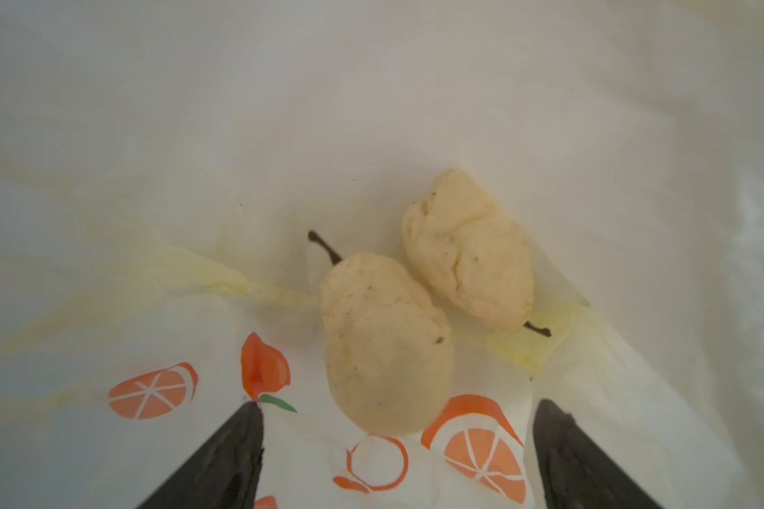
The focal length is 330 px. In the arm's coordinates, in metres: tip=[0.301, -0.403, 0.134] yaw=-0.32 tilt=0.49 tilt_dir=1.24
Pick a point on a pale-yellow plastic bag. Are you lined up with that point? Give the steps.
Pale-yellow plastic bag: at (649, 151)
Going straight down, the gripper lands at: (399, 354)
Error right in the picture ≈ 0.165 m
Error up in the picture ≈ 0.103 m
Picture right, in the arm's axes = (cos(yaw), sin(yaw)) = (cos(-0.32), sin(-0.32)) = (0.949, -0.315)
Picture up, in the arm's axes = (-sin(yaw), cos(yaw)) = (0.315, 0.949)
Move = error right × picture right + error up × picture up = 0.165 × (0.949, -0.315) + 0.103 × (0.315, 0.949) = (0.189, 0.046) m
New position = tip + move = (0.301, -0.403) + (0.189, 0.046) = (0.490, -0.357) m
Distance to move = √(0.189² + 0.046²) = 0.195 m
Lined up (within 0.02 m)? 0.195 ≥ 0.02, so no
